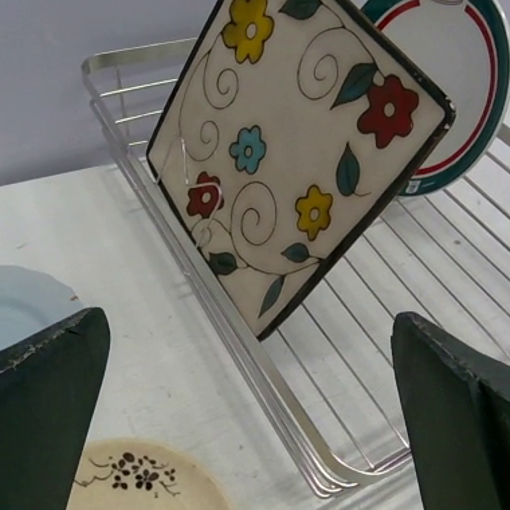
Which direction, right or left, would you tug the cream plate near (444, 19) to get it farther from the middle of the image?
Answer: right
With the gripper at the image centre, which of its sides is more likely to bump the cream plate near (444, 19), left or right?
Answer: right
